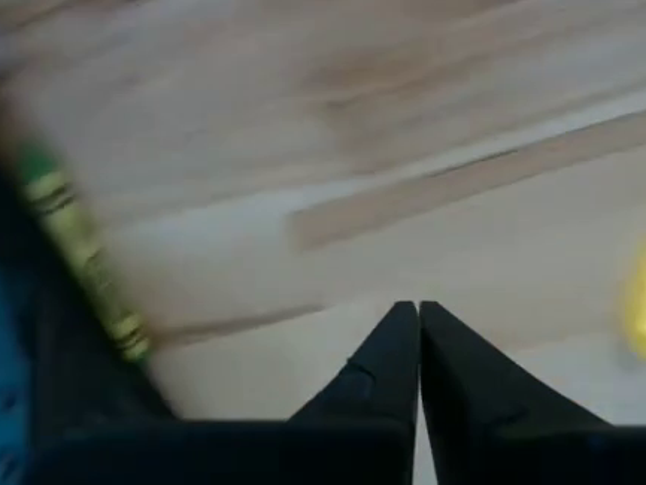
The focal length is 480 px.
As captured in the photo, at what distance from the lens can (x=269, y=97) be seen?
0.154 metres

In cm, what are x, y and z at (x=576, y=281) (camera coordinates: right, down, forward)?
(9.8, 1.5, 17.6)

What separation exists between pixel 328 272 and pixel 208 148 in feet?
0.201

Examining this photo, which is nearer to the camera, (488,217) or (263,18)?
(263,18)

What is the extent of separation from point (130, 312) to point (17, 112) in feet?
0.264

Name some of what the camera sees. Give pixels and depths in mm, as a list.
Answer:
- green-and-yellow crayon [79, 251]: 183 mm

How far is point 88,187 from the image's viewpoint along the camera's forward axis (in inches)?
6.87

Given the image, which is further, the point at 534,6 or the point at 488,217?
the point at 488,217

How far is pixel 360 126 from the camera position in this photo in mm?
155

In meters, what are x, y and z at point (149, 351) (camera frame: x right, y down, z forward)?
(-0.071, 0.045, 0.209)

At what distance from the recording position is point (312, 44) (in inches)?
5.69

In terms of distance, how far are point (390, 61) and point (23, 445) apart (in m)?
0.165

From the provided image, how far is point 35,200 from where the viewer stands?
0.176m

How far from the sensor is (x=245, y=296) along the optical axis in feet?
0.630

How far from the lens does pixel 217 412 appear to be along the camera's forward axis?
0.742 feet

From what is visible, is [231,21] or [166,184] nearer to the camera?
[231,21]

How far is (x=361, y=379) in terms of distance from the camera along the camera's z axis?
0.225 feet

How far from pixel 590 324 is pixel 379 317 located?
0.284 feet
